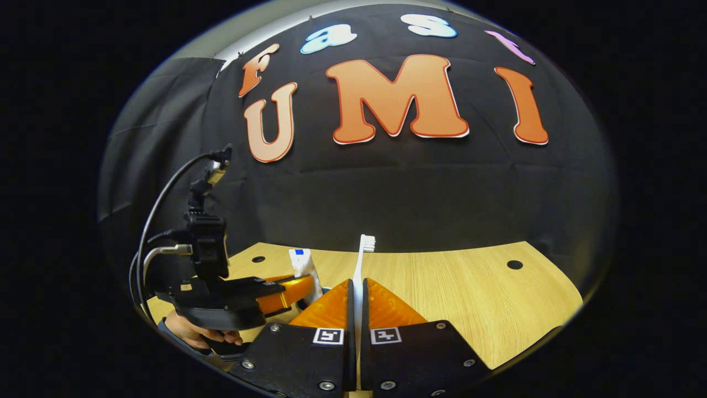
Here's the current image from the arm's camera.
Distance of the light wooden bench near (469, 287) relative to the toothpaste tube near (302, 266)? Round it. Approx. 13 in
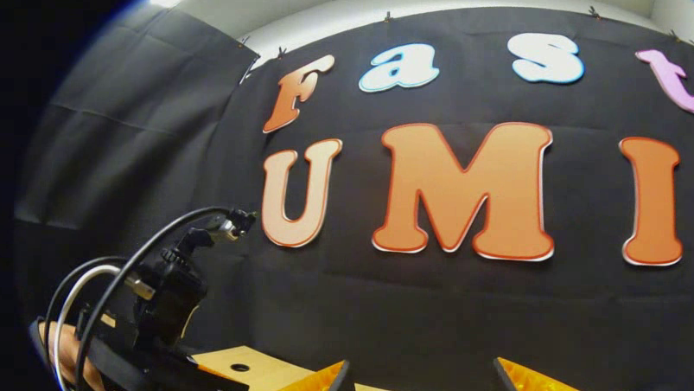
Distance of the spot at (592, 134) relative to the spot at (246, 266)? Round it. Approx. 38 in
